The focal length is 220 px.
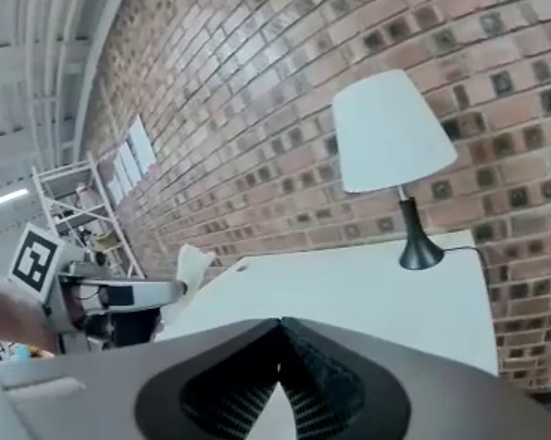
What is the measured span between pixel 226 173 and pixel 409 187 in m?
0.63

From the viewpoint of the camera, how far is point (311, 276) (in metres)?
0.57

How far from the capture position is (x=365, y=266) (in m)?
0.51

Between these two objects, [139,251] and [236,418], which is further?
[139,251]

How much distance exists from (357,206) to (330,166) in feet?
0.43

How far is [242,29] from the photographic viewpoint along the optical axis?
556 millimetres

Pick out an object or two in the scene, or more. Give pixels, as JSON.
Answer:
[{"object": "brick wall", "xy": [517, 11]}]

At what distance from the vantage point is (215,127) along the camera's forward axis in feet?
2.56

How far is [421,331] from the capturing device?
267mm

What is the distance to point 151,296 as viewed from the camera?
0.662 feet

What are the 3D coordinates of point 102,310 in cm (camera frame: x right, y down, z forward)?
(-17.1, 9.2, 18.4)

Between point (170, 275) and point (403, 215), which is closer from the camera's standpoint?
point (403, 215)

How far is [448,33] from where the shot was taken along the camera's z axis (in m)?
0.30

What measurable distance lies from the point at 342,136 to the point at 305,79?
272mm

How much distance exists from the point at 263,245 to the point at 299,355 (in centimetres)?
78.4

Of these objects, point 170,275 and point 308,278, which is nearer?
point 308,278

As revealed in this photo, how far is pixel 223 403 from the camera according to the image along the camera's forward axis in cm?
6.9

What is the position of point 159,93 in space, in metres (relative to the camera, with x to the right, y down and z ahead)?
(-0.559, -0.601, 0.915)
